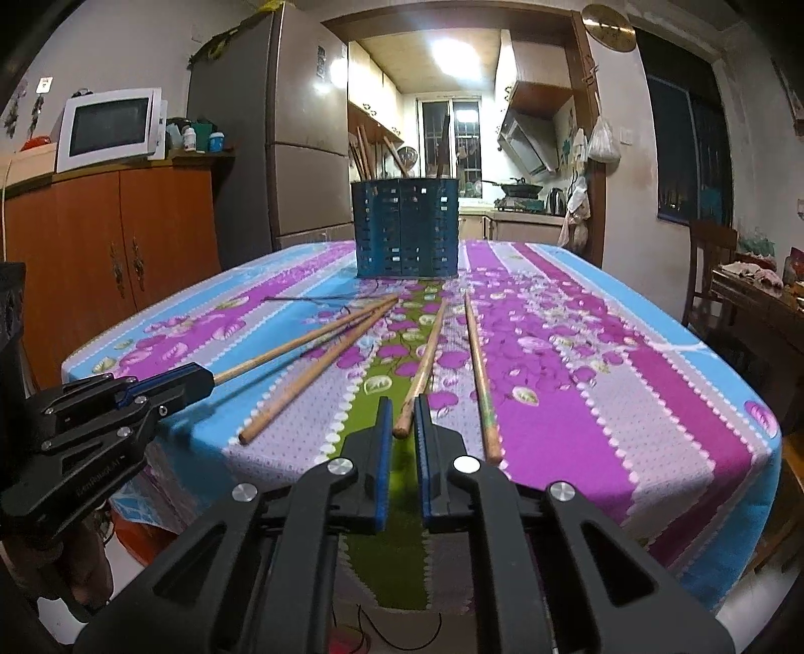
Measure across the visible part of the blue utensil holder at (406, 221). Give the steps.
Real span ≈ 14.2 cm
Opposite edges: (355, 227), (458, 227)
Apparent span = 458 - 355 = 103 px
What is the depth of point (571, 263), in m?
0.53
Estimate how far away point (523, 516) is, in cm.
6.3
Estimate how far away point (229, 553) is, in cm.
4.3
